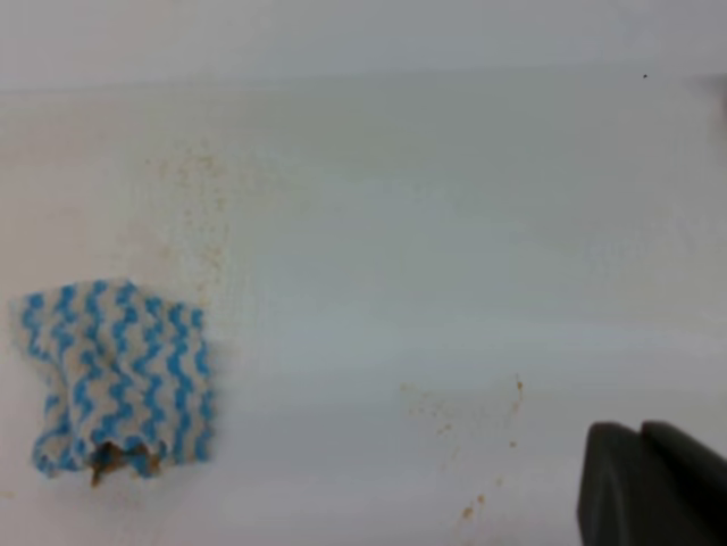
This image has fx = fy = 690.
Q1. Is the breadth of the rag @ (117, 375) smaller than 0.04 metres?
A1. No

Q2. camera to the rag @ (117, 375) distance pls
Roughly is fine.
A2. Roughly 0.29 metres

